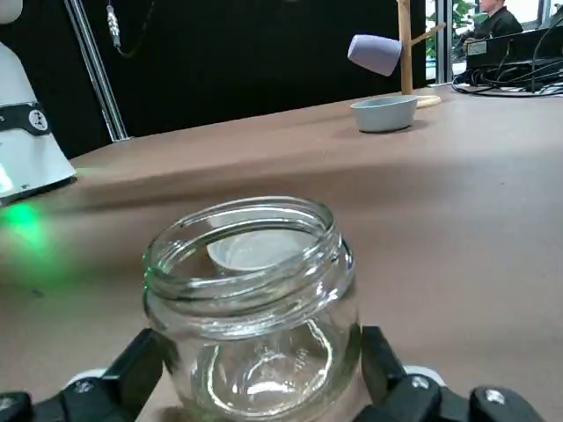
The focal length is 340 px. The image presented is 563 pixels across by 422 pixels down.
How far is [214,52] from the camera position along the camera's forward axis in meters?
1.144

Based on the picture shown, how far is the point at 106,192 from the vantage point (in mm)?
542

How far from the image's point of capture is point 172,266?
0.158 metres

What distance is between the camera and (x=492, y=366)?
13.7cm

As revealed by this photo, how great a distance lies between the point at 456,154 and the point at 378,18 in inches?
35.21

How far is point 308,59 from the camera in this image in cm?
114.8

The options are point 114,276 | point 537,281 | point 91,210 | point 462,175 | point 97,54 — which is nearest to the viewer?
point 537,281

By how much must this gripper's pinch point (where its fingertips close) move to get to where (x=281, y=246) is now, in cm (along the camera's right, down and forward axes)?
(0.8, -3.7, 1.8)

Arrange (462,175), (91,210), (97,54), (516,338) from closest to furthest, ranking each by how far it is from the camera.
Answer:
(516,338)
(462,175)
(91,210)
(97,54)

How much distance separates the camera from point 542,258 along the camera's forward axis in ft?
0.643

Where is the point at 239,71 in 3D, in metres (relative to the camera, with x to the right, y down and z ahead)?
(-0.147, -0.484, 1.165)

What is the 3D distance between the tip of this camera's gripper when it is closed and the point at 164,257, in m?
0.057

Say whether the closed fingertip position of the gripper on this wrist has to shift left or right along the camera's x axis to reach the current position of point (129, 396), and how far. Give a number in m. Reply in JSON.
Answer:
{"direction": "left", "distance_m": 0.042}

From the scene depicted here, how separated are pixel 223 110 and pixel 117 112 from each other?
0.380 meters

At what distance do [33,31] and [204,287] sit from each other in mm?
1175

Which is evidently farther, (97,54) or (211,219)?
(97,54)

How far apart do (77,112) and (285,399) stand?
121.6cm

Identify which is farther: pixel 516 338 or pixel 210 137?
pixel 210 137

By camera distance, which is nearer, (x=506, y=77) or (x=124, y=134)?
(x=506, y=77)

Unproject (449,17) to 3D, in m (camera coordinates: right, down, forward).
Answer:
(0.529, -0.621, 1.073)

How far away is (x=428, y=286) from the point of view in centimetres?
19.1

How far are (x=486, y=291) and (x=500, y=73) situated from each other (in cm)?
95.9

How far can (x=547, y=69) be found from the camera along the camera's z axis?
79.6 centimetres

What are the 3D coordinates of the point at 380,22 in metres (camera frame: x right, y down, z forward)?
(0.320, -0.623, 1.108)

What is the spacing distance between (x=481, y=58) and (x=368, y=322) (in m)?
1.073

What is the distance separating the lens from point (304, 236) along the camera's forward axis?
168 mm

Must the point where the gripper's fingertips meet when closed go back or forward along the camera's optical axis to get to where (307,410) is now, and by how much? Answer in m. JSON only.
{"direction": "back", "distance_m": 0.029}
